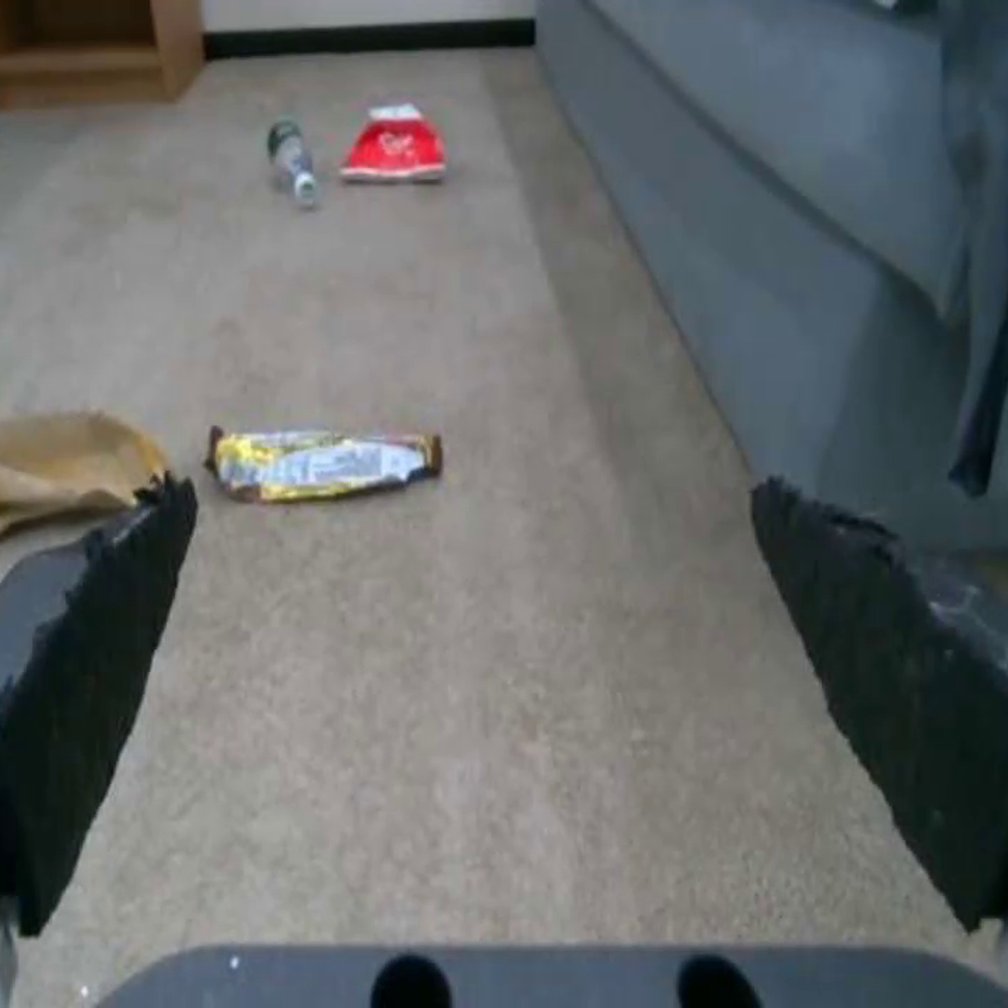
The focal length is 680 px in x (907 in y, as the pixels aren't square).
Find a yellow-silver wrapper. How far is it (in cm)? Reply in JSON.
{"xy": [324, 464], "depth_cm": 57.9}
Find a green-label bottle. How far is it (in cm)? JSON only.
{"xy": [290, 158], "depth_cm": 100.4}
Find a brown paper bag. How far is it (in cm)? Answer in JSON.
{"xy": [34, 468], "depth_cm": 53.4}
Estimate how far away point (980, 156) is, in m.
0.325
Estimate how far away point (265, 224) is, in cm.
96.1
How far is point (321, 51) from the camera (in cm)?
165.1
